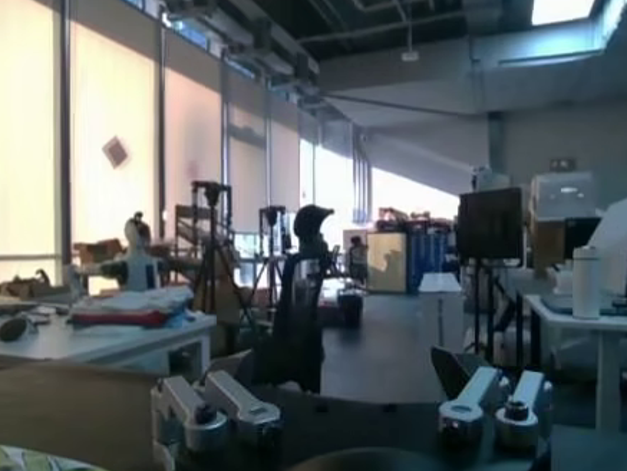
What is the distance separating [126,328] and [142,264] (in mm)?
2017

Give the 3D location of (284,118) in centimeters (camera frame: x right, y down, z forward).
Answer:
(-44.4, -181.7, 743.1)

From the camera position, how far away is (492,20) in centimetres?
569.1

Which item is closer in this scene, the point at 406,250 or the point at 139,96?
the point at 139,96

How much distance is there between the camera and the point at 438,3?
547.2cm

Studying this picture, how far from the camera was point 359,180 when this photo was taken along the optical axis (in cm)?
750.8

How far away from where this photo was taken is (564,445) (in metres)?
0.527

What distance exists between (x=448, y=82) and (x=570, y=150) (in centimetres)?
221.2

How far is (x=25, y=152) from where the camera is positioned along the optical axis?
391.0 centimetres

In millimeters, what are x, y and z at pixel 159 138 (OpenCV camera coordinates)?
(-1686, -1062, 5252)

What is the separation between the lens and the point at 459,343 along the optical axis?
123.4 cm

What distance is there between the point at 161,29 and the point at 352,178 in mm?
3499

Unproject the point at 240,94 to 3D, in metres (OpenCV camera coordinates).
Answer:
(-0.988, -1.909, 6.470)

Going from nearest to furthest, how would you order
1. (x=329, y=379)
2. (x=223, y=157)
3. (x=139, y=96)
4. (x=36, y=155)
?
1. (x=329, y=379)
2. (x=36, y=155)
3. (x=139, y=96)
4. (x=223, y=157)

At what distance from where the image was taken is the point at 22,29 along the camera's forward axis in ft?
12.757

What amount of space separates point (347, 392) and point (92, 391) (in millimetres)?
2495

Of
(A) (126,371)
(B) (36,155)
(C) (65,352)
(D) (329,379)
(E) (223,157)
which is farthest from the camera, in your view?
(E) (223,157)

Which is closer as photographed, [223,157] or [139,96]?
[139,96]

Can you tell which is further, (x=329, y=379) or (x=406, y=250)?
(x=406, y=250)

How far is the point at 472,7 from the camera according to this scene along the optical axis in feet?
17.840

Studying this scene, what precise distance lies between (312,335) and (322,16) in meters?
4.872

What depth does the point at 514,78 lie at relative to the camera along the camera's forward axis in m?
6.393

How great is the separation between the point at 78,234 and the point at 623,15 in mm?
5686
